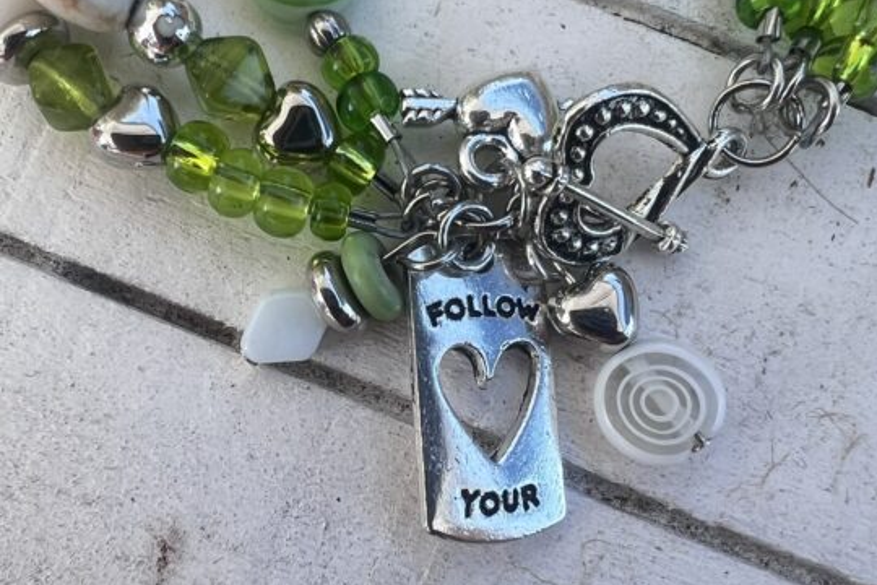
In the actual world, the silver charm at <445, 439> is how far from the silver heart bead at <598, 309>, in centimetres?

about 1.6cm

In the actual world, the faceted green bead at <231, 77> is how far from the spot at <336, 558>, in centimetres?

about 4.1cm

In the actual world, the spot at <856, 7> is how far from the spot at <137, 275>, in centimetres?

about 6.5cm

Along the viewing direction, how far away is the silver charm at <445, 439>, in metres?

about 0.126m

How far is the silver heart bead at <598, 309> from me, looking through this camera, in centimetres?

about 12.8cm

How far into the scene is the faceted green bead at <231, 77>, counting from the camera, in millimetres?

about 131mm

